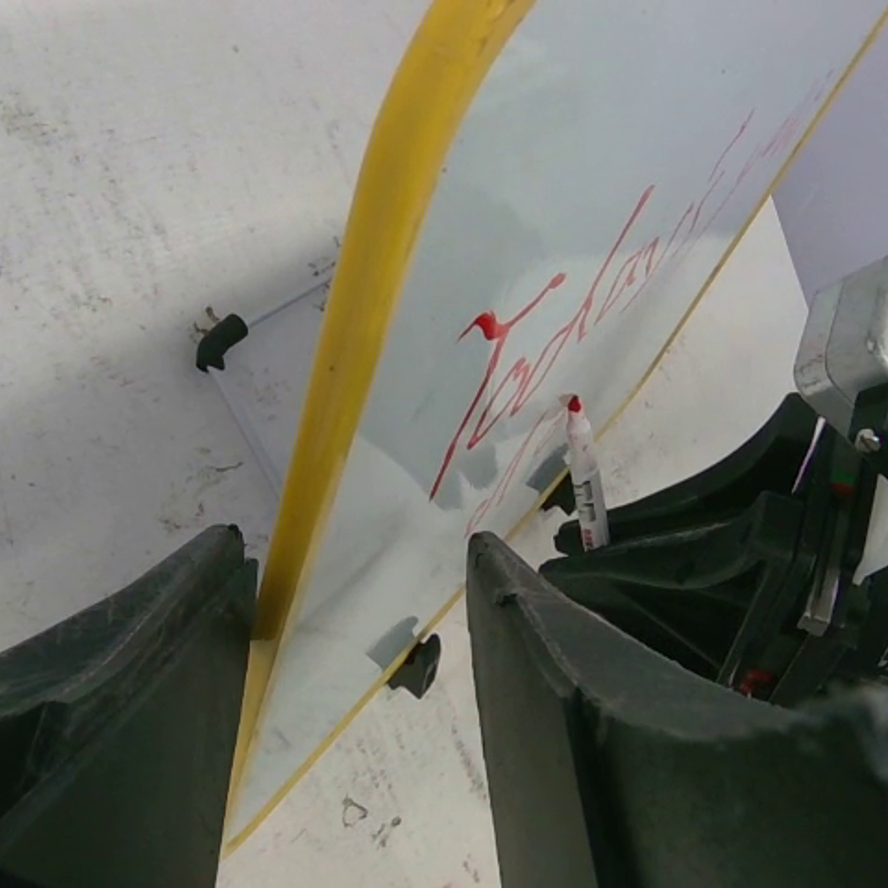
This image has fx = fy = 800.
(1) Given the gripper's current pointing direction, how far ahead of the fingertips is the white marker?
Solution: 10.1cm.
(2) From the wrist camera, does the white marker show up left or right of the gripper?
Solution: Right.
